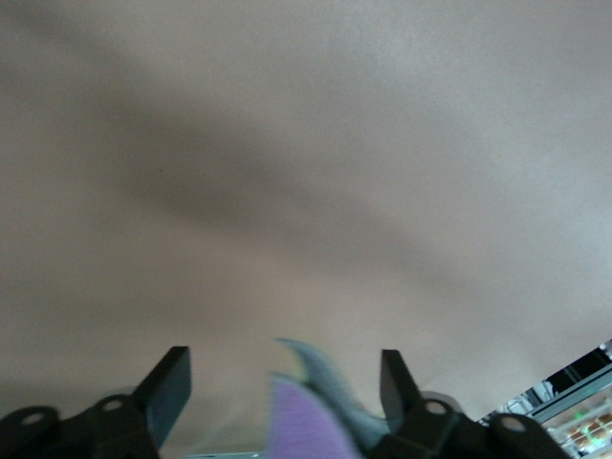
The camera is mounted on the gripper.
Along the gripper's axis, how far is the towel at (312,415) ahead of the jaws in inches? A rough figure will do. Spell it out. two inches
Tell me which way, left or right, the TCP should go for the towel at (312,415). right
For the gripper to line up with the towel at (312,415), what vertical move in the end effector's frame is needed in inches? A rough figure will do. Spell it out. down by two inches
